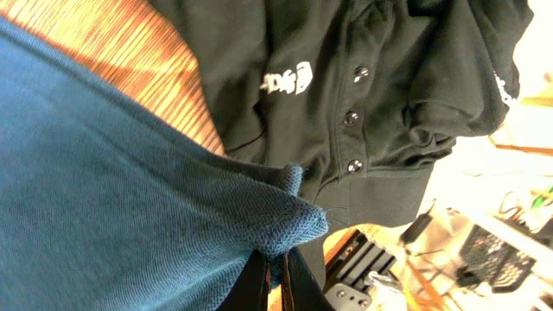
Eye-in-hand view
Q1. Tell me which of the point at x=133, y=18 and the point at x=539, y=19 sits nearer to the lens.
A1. point at x=133, y=18

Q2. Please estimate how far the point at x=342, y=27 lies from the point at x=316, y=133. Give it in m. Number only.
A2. 0.077

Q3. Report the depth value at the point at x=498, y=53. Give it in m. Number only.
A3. 0.204

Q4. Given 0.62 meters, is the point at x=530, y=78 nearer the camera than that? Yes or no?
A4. yes

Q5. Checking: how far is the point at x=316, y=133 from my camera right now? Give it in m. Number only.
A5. 0.215

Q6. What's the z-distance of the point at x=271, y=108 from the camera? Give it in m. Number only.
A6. 0.181

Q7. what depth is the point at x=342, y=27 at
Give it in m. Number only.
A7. 0.194

